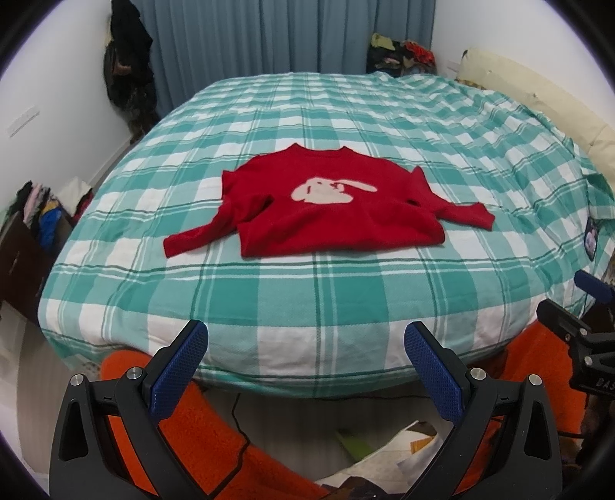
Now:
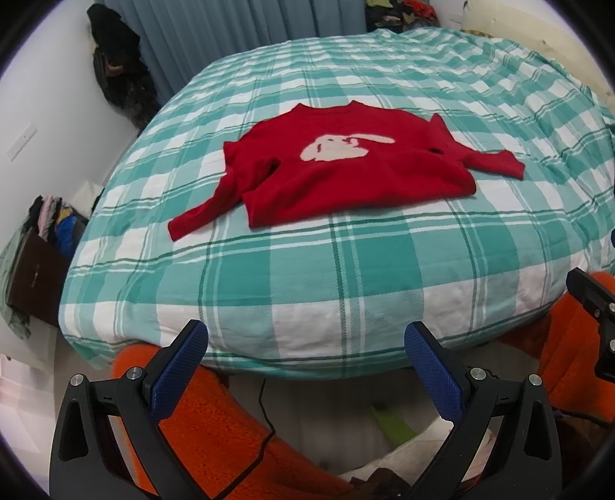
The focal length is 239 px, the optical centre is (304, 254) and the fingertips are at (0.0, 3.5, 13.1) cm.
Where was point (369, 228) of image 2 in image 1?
[347, 268]
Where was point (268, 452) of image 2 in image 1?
[248, 456]
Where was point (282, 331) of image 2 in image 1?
[265, 350]
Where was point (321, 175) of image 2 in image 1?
[310, 217]
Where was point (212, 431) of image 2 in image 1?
[201, 435]
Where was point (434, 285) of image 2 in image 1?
[399, 320]
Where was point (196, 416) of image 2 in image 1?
[186, 421]
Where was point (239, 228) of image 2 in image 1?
[232, 255]
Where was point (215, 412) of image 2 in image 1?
[203, 418]
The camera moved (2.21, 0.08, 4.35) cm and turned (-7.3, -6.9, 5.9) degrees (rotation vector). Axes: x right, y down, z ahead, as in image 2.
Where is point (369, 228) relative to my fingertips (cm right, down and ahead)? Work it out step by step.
Match in image 1: (347, 268)
Lens distortion: small
Corrected for the turn = (347, 268) rotated by (7.3, 6.9, -5.9) degrees = (377, 231)
Shift in x = 377 - 369 = 8 px, too small to triangulate
Depth by eye ≈ 29.5 cm
Right of the camera ≈ 8.3 cm
Down from the camera ≈ -3.3 cm
From the fingertips = (right, down, depth) - fingertips = (8.3, -3.3, 29.5) - (0.0, 3.5, 13.1) = (8.3, -6.8, 16.4) cm
Would the fingertips close on that exact spot? no
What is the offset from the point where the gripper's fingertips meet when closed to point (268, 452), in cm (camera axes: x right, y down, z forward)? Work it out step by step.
Match in image 1: (248, 456)
Lens distortion: too large to triangulate
Depth by eye ≈ 17.4 cm
Right of the camera ≈ -3.6 cm
Down from the camera ≈ 19.6 cm
From the fingertips = (right, down, depth) - fingertips = (-3.6, 19.6, 17.4) - (0.0, 3.5, 13.1) = (-3.6, 16.1, 4.3) cm
Would the fingertips close on that exact spot? no
